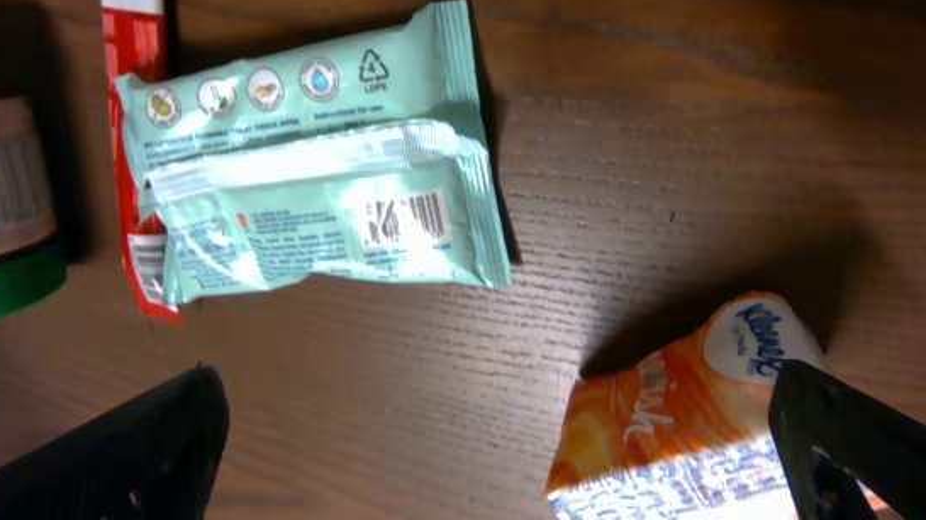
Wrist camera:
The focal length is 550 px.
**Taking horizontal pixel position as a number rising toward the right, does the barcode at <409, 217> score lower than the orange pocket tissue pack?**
Yes.

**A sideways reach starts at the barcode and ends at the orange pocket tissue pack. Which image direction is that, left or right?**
Right.

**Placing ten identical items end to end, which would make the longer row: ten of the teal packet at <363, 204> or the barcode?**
The teal packet.

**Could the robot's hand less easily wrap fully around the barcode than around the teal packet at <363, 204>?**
No.

